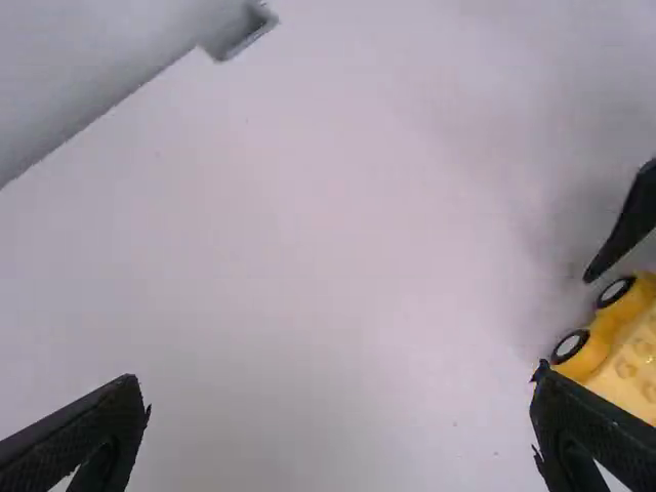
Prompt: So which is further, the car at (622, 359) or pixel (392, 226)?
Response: Pixel (392, 226)

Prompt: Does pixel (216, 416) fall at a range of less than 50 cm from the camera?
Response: Yes

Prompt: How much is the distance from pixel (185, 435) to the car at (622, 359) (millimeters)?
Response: About 253 mm

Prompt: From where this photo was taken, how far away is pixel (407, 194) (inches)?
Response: About 11.3 in

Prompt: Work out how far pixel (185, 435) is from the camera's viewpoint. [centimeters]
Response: About 24.0 cm

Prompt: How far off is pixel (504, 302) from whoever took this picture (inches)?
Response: About 10.3 in

